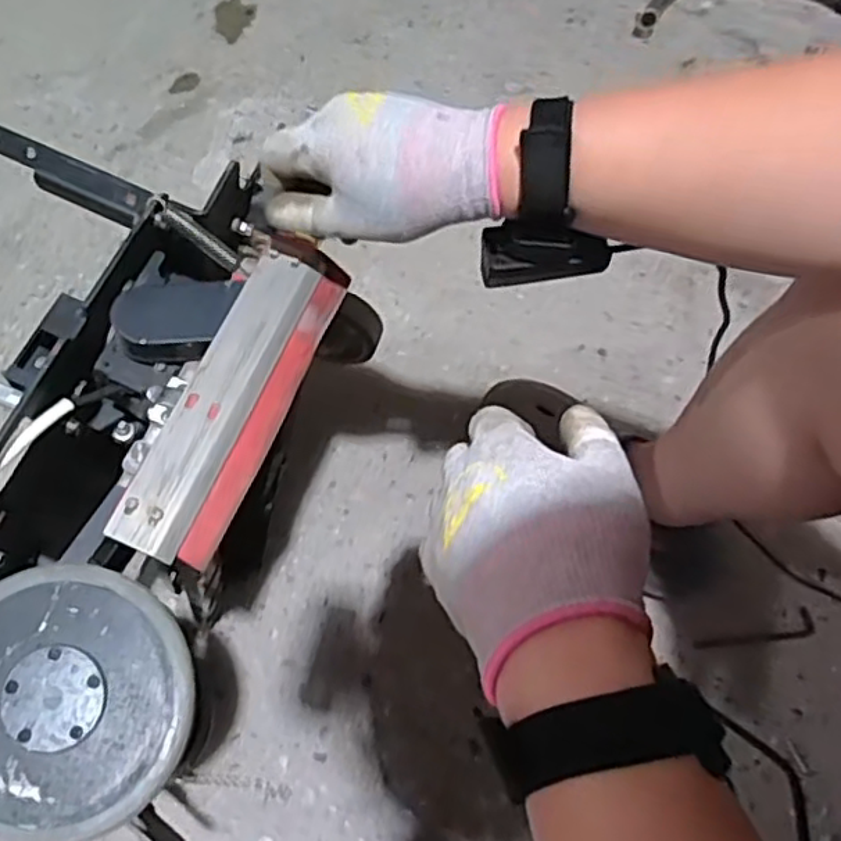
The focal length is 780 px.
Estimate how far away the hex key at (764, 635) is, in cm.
82.1
